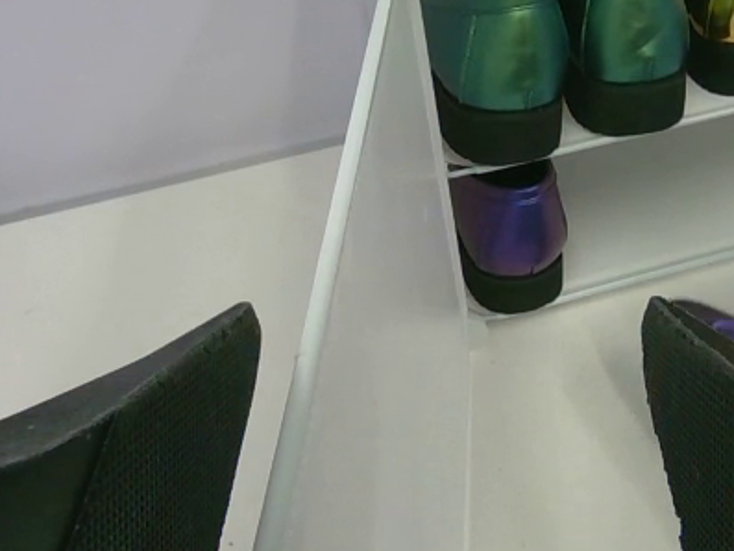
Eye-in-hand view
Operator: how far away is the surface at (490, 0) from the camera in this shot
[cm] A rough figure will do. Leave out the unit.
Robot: 39
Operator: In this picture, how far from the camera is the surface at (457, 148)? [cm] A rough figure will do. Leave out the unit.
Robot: 45
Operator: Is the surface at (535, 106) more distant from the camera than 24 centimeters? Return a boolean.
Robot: true
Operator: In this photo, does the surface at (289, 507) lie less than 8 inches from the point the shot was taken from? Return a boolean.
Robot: true
